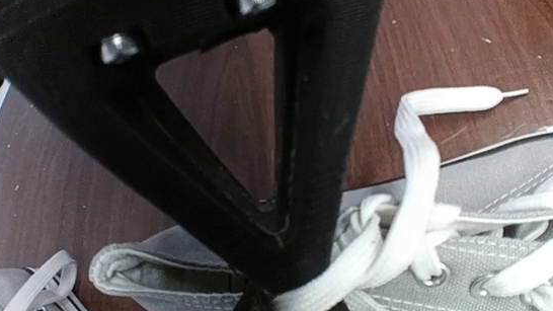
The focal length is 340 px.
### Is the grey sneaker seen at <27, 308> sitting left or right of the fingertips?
Left.

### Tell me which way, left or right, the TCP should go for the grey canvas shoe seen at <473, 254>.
Right.

